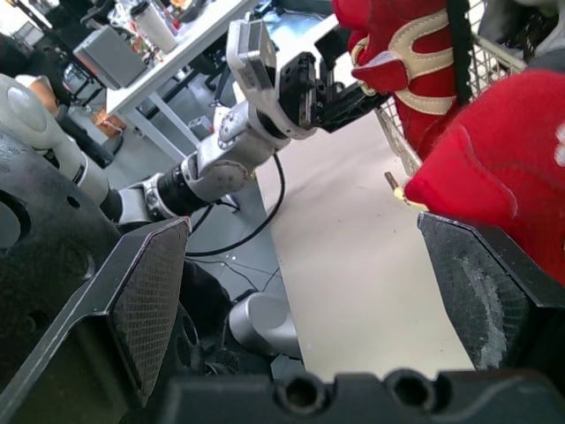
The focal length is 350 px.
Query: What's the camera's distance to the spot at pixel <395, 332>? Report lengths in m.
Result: 0.271
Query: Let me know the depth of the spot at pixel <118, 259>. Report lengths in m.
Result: 0.071
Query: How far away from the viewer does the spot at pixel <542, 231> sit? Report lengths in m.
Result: 0.093
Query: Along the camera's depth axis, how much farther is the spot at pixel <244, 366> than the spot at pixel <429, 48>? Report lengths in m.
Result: 0.241
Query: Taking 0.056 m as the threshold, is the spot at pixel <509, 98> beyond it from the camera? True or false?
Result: True
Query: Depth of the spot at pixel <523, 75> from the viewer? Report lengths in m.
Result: 0.100
